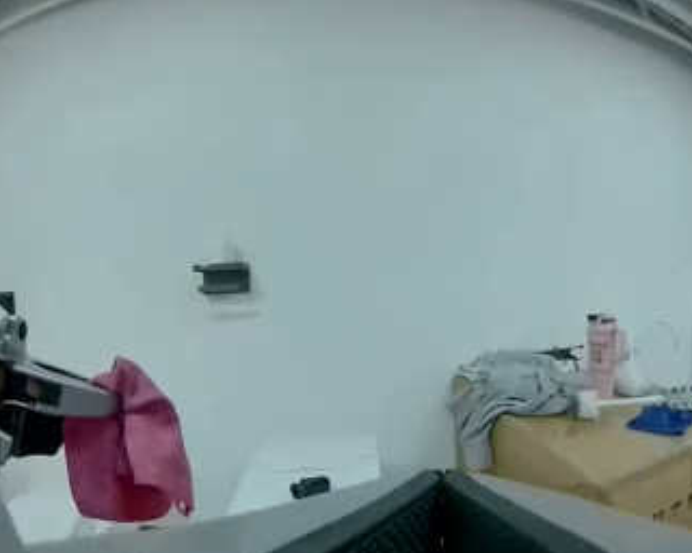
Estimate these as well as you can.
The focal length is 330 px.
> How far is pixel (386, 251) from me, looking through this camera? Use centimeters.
117.5 cm.
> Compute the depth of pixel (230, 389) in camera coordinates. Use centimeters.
115.6 cm.
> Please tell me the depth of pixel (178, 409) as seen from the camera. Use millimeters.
1157 mm.
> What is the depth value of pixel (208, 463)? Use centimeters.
113.8 cm.
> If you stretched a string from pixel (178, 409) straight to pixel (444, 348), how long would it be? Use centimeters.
101.7 cm.
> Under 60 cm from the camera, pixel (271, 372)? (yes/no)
No.
